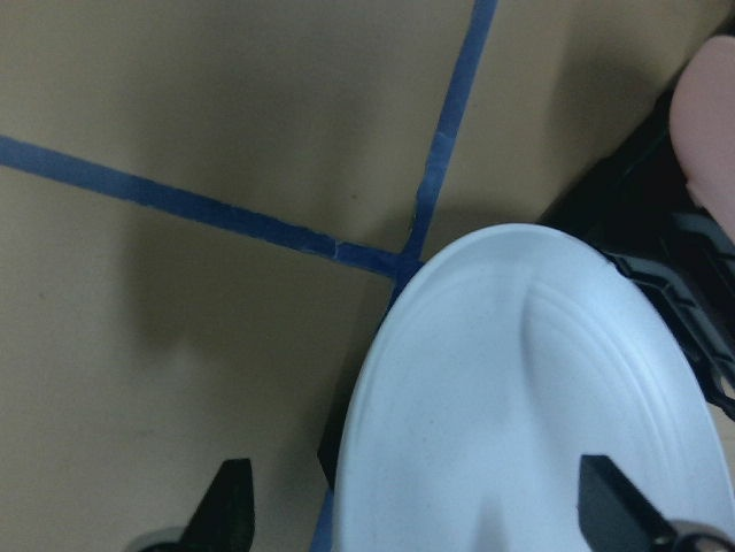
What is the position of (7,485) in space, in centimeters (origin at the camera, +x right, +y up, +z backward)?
(-13.1, -7.5, -19.1)

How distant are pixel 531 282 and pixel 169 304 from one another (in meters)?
0.138

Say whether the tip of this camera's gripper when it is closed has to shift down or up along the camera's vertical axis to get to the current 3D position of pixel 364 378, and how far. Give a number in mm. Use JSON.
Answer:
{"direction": "up", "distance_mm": 29}

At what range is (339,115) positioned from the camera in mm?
208

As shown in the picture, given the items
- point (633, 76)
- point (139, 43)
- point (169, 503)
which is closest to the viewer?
point (139, 43)

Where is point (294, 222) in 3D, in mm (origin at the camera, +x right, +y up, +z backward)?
(-30, 22, -208)

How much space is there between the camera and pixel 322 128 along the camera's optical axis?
20.7cm

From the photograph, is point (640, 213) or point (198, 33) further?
point (640, 213)

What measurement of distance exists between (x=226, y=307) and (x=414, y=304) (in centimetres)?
8.0

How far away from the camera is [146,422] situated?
0.202 m

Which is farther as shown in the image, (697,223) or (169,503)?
(169,503)

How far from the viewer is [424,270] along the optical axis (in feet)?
0.522

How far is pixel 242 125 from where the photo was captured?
0.198 m

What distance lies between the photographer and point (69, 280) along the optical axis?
0.188m

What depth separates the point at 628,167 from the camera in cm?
23.2

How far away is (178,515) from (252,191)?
0.430ft

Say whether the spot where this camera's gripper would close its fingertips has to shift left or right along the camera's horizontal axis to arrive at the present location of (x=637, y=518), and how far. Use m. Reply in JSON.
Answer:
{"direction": "right", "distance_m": 0.044}

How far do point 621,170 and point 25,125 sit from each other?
232 millimetres

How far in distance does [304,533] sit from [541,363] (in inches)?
4.87

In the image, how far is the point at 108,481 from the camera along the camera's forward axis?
0.660 feet

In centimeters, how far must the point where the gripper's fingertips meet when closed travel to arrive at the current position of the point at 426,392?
3.6

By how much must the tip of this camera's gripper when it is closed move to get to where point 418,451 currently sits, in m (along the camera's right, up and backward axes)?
(0.005, -0.005, -0.032)

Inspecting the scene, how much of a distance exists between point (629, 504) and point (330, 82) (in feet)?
0.556

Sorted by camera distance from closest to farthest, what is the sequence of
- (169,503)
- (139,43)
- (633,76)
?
1. (139,43)
2. (169,503)
3. (633,76)

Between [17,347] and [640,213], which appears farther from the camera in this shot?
[640,213]

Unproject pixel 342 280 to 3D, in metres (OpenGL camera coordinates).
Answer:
(-0.011, -0.001, -0.218)

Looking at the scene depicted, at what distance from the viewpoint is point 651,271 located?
0.193 m
